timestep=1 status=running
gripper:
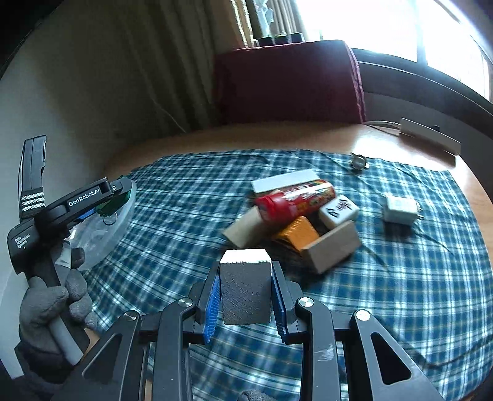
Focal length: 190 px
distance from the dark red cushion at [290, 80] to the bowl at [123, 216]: 50.5cm
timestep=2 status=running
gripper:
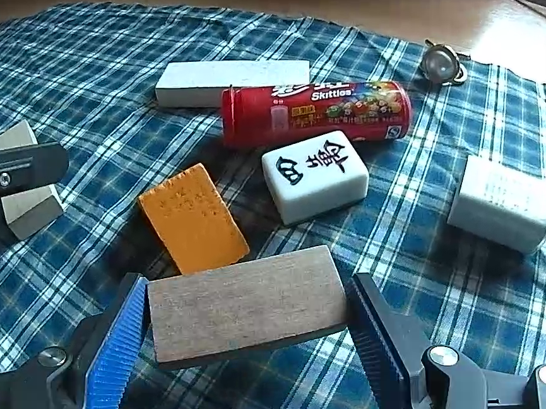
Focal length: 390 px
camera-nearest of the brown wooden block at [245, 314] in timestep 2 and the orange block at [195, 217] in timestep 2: the brown wooden block
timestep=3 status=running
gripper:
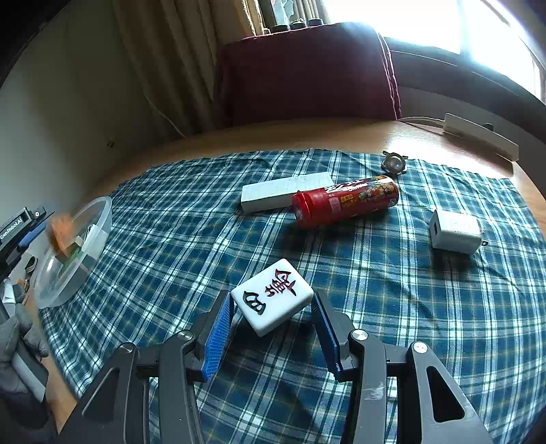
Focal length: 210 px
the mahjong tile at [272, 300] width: 3.8cm
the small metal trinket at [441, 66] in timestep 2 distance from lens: 21.2cm
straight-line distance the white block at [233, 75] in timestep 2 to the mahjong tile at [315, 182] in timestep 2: 9.8cm
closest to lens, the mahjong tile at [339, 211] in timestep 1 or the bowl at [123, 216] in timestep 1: the mahjong tile
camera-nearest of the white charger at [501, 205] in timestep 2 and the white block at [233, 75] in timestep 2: the white charger
